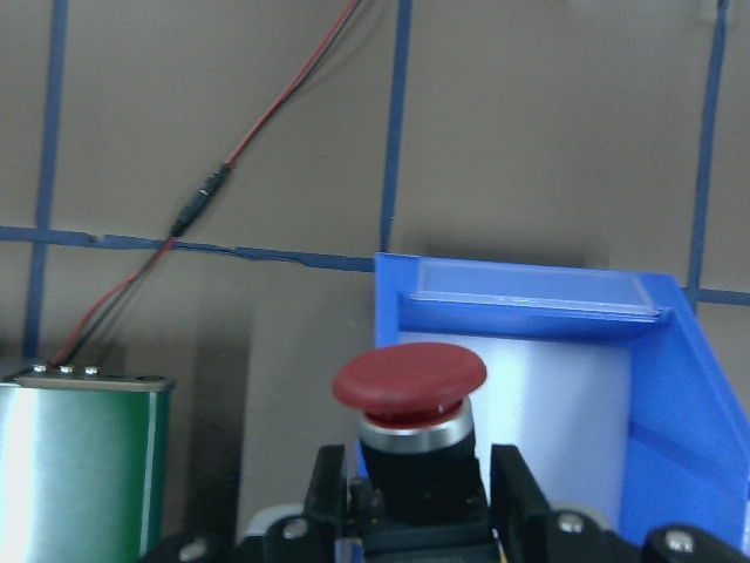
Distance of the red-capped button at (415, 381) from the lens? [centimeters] 13.8cm
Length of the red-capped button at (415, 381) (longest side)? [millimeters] 39mm
